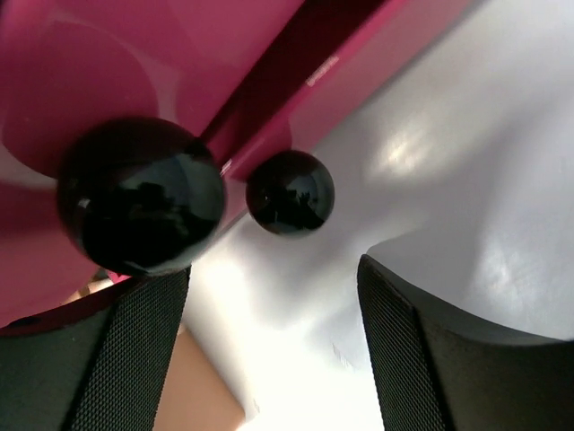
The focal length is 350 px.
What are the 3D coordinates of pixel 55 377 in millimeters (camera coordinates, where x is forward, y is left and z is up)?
(64, 43, -30)

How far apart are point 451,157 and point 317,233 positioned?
6.2cm

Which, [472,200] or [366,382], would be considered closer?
[472,200]

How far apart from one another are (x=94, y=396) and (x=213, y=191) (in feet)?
0.17

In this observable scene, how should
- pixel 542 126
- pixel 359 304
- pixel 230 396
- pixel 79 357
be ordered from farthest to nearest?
1. pixel 230 396
2. pixel 359 304
3. pixel 542 126
4. pixel 79 357

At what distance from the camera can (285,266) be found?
16.6 centimetres

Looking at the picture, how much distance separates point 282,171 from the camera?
0.10 metres

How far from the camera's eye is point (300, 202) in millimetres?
105

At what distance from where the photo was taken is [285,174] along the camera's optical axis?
104 millimetres

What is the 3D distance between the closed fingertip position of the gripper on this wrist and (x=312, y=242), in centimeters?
2.1

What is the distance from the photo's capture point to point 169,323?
12.4 cm

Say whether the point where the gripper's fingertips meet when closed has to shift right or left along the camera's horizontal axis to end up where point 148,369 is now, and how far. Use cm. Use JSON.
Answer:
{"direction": "left", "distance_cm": 3.6}

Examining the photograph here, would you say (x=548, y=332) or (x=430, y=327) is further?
(x=548, y=332)

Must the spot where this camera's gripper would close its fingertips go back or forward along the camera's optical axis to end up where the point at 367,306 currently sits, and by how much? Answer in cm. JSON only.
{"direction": "back", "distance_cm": 2.0}

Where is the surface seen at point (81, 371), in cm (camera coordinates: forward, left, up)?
(7.3, 4.3, -3.2)

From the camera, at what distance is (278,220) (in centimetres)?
10.7

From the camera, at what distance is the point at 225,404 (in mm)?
186

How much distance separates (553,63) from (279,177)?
94mm

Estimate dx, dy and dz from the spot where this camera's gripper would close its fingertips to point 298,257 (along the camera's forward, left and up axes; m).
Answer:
(0.013, -0.012, 0.000)

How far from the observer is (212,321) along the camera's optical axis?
19.3 cm

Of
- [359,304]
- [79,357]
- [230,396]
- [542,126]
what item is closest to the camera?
[79,357]

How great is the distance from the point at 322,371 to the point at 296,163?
0.371 ft

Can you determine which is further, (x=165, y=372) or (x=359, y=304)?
(x=359, y=304)

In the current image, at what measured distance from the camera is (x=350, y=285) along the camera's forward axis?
15.5cm

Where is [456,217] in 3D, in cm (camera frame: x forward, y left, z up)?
(13.1, -6.4, 0.0)

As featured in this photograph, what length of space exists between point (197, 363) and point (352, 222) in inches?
4.55

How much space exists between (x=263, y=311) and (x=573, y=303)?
126 mm
